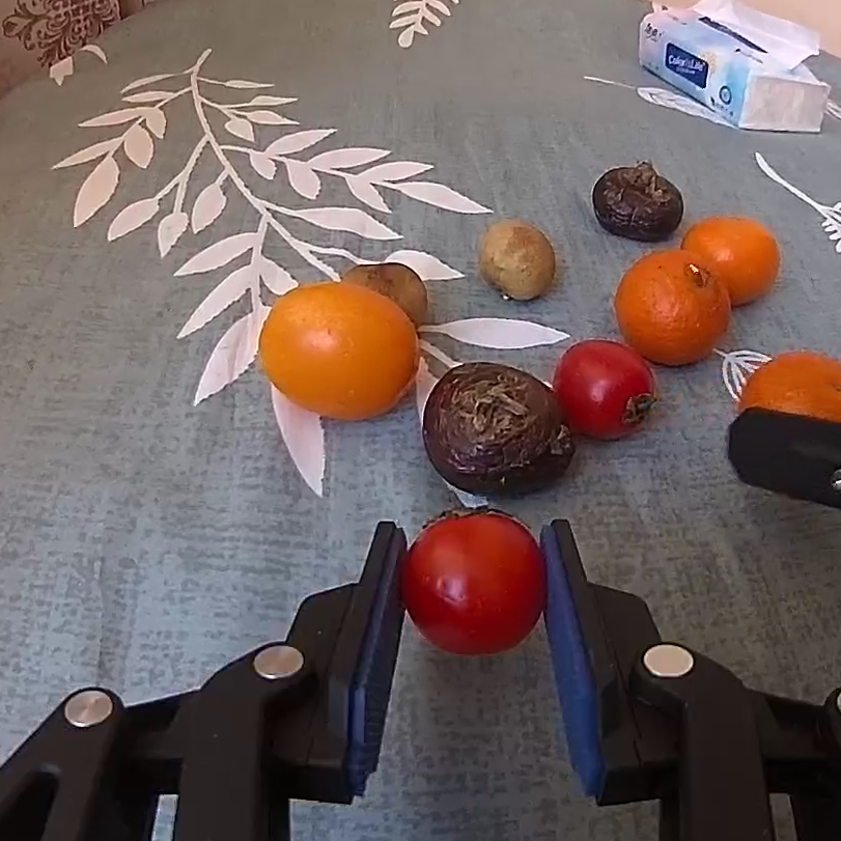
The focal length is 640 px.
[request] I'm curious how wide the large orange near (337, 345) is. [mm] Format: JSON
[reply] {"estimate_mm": 42}
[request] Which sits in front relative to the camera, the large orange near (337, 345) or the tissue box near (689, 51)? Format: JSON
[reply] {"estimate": "large orange"}
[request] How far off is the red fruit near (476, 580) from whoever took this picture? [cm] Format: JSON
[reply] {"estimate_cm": 10.3}
